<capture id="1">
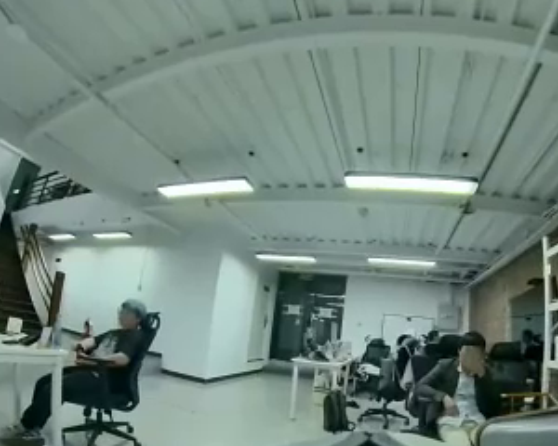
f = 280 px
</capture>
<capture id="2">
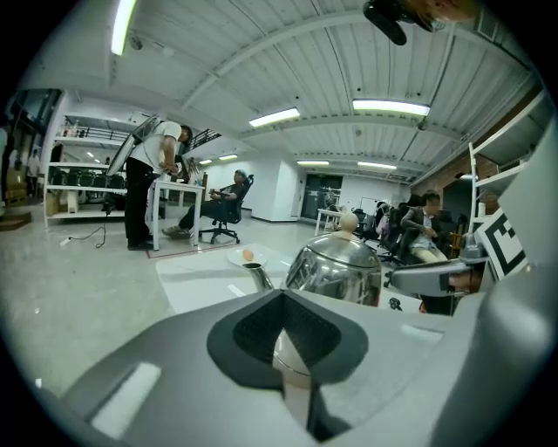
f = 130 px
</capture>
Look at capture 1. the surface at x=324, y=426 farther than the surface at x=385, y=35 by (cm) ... 113
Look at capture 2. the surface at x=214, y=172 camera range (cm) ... 588
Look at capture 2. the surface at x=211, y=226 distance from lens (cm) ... 249
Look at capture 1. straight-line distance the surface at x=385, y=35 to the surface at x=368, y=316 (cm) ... 422
